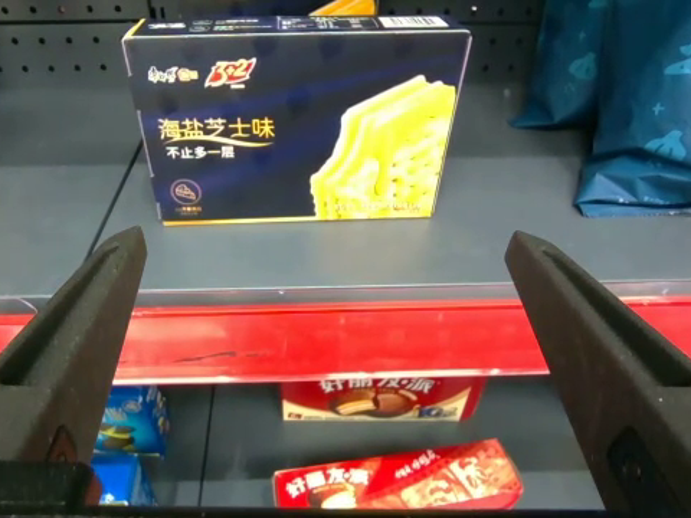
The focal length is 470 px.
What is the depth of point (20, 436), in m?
0.066
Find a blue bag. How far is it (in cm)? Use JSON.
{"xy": [674, 163], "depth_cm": 33.2}
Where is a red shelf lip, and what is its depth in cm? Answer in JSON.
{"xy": [279, 343], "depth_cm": 29.7}
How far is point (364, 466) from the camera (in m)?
0.597
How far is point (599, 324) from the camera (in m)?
0.090
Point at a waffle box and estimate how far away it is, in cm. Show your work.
Position in the image: (295, 107)
Endpoints: (140, 123), (454, 115)
Apparent span = √((454 - 140)² + (123 - 115)²) = 314 px
Real span ≈ 20.4 cm
Depth = focal length · real span / apparent span = 470 · 20.4 / 314 = 30.5 cm
